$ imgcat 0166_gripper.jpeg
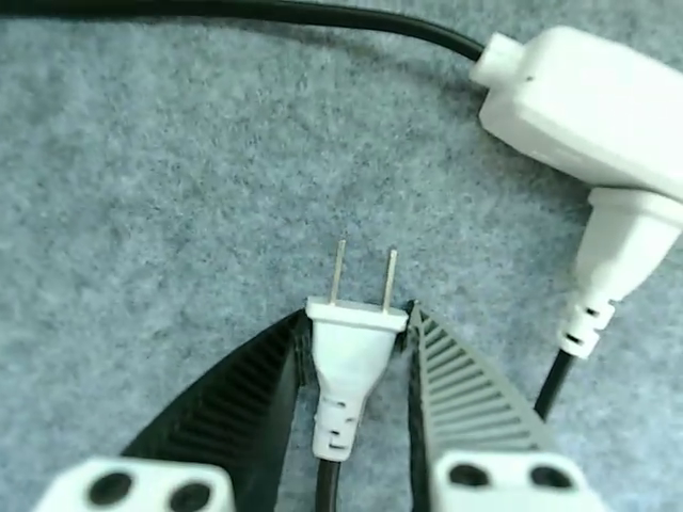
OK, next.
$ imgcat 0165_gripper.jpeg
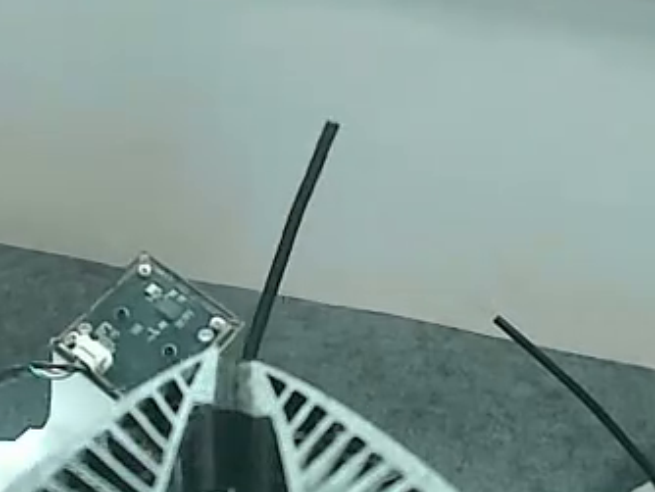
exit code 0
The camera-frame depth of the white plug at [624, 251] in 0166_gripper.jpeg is one hundred twenty-one millimetres.
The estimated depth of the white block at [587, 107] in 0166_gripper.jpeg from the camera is one hundred fourteen millimetres.
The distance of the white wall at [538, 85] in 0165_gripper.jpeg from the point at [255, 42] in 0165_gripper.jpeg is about one hundred thirty-two millimetres.
